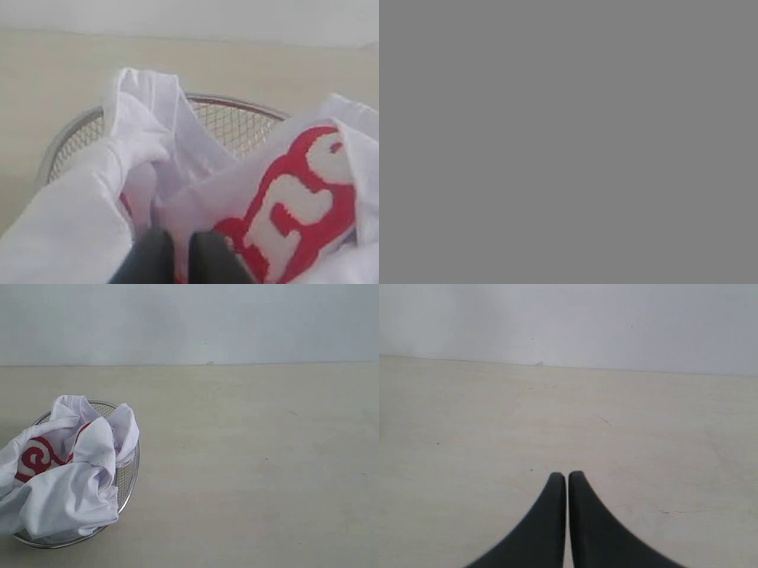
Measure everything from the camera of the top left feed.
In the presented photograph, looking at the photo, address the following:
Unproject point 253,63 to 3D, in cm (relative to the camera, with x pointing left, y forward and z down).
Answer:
(-6.8, 68.0, -8.4)

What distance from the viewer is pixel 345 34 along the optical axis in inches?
28.94

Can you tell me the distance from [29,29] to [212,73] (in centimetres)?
21.1

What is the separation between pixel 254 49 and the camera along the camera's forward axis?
0.712 meters

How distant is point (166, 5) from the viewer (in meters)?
0.696

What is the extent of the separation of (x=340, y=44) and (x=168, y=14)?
20.4 cm

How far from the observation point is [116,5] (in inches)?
27.27

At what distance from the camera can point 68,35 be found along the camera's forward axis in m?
0.695

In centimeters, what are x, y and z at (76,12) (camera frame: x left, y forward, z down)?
(12.3, 69.3, -14.1)

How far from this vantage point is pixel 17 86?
58.8 cm

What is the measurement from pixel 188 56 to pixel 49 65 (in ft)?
0.476

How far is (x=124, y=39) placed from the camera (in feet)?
2.306

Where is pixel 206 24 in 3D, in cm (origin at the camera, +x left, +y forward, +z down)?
(-1.9, 71.4, -13.2)

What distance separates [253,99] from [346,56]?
17.0 centimetres

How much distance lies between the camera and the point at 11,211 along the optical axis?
0.431 metres

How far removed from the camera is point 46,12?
0.690 meters

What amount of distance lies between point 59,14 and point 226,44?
186 mm

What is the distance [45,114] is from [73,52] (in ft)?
0.431
